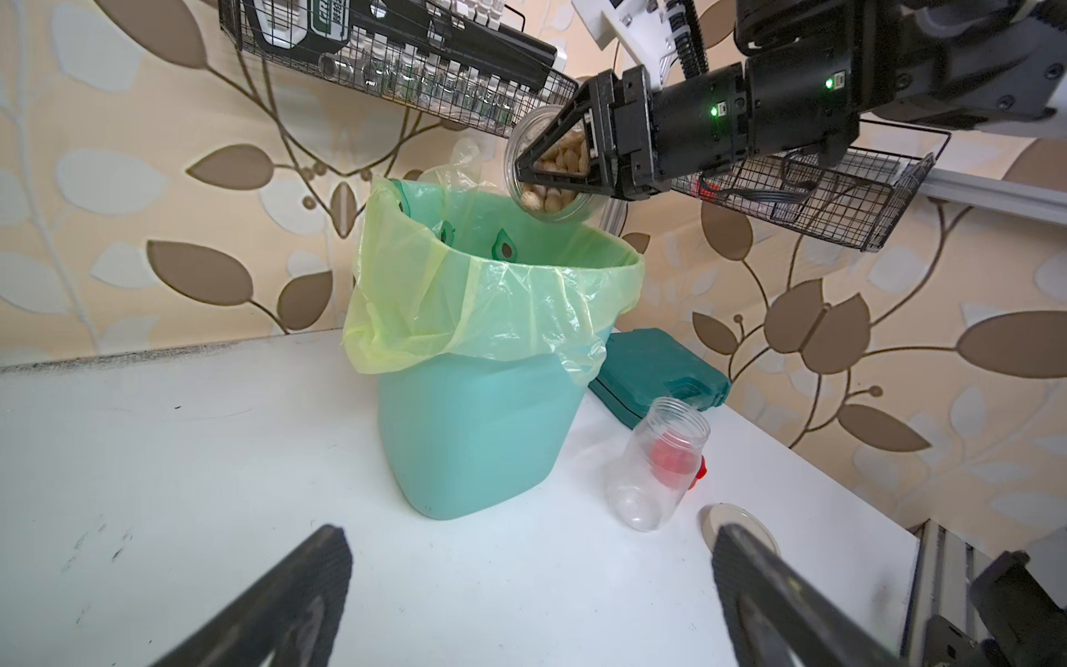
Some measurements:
If a function returns true when its first argument is nearer the camera, does `check(the jar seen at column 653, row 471, the lid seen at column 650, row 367)` return true?
Answer:
Yes
If the lid and the jar were slid sideways until both sat on one line of sight from the camera, which would be hidden behind the other, the lid or the jar?
Answer:
The lid
